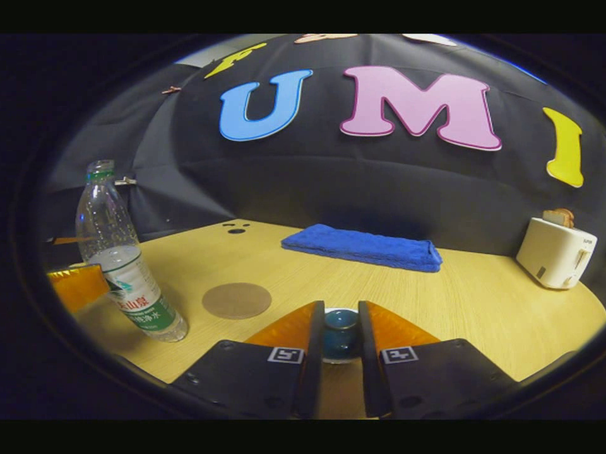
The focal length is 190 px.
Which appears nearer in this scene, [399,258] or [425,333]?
[425,333]

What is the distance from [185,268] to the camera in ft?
1.057

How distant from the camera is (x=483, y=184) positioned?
0.910 feet

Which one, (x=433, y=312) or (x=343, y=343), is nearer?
(x=343, y=343)

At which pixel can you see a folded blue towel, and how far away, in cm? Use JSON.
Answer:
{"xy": [365, 247], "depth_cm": 39.2}

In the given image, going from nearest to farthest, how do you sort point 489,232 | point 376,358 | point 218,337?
point 376,358 → point 218,337 → point 489,232

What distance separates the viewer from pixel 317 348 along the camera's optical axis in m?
0.075

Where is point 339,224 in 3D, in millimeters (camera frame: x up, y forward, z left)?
(7, 525, -102)

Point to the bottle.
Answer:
[125,277]

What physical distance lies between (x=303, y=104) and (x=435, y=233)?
528mm

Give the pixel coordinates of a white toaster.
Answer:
(555,253)

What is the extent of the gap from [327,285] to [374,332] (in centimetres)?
19.9

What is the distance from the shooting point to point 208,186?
628 millimetres

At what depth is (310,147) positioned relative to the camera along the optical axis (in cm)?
46.0

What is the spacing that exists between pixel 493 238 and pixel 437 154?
300 mm

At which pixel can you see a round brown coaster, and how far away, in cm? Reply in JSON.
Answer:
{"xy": [236, 300], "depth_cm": 23.8}

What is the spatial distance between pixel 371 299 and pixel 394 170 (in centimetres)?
32.7

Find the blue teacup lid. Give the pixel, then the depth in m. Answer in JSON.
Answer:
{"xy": [340, 325], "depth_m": 0.111}

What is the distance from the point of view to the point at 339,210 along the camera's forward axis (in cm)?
50.5

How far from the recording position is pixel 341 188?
473 mm

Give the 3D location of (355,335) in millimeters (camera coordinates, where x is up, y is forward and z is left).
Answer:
(-80, 102, -31)

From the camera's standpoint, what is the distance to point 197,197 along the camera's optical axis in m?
0.630
